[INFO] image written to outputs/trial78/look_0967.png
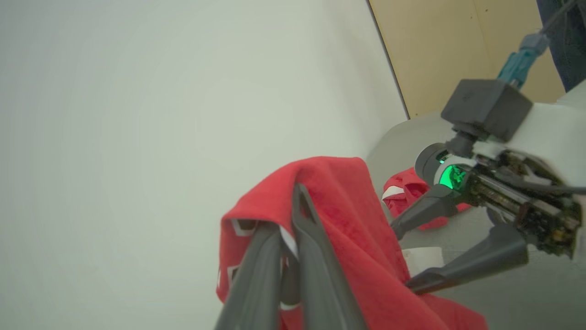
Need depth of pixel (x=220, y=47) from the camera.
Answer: Pixel (x=220, y=47) appears at a camera distance of 52 cm.
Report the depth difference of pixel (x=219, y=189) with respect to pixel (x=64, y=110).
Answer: The front-to-back separation from pixel (x=64, y=110) back to pixel (x=219, y=189) is 19 cm.
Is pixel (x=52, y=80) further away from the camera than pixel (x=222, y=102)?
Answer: No.
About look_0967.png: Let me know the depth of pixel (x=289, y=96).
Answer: As far as I can tell, pixel (x=289, y=96) is 70 cm from the camera.
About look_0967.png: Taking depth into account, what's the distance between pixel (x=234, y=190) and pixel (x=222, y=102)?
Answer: A straight line from pixel (x=234, y=190) to pixel (x=222, y=102) would be 21 cm long.
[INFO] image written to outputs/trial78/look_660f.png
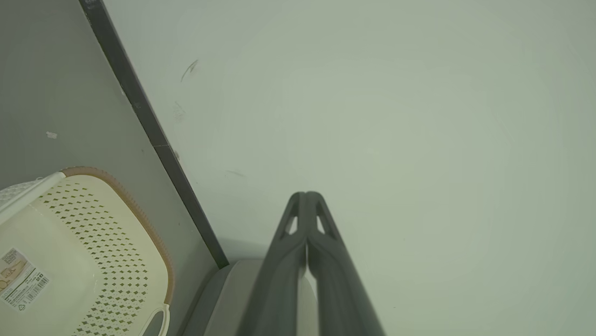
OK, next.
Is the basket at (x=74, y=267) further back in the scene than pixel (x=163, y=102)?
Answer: No.
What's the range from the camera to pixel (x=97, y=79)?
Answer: Seen from the camera, pixel (x=97, y=79) lies at a depth of 52 cm.
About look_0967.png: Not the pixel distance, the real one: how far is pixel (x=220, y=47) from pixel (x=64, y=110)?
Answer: The real-world distance between pixel (x=220, y=47) and pixel (x=64, y=110) is approximately 33 cm.
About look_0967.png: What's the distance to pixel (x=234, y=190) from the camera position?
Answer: The z-distance from the camera to pixel (x=234, y=190) is 52 cm.
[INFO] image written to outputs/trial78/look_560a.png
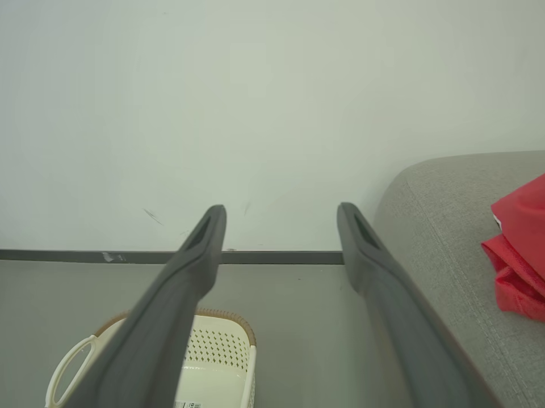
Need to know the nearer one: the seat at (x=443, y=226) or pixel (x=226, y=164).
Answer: Between the seat at (x=443, y=226) and pixel (x=226, y=164), the one closer to the camera is the seat at (x=443, y=226).
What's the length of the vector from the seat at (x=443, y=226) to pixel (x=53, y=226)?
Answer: In the real scene, the seat at (x=443, y=226) and pixel (x=53, y=226) are separated by 95 cm, point to point.
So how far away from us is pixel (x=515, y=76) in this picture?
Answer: From the viewpoint of this photo, pixel (x=515, y=76) is 44 cm away.
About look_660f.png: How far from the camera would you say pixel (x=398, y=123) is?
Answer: As far as I can tell, pixel (x=398, y=123) is 53 cm from the camera.
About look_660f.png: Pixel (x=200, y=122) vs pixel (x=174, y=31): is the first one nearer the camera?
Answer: No.
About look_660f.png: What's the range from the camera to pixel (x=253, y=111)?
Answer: The camera sees pixel (x=253, y=111) at a depth of 57 cm.
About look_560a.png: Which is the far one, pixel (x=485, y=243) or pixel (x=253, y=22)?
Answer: Of pixel (x=485, y=243) and pixel (x=253, y=22), the one farther from the camera is pixel (x=253, y=22).
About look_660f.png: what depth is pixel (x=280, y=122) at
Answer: The distance from the camera to pixel (x=280, y=122) is 58 cm.
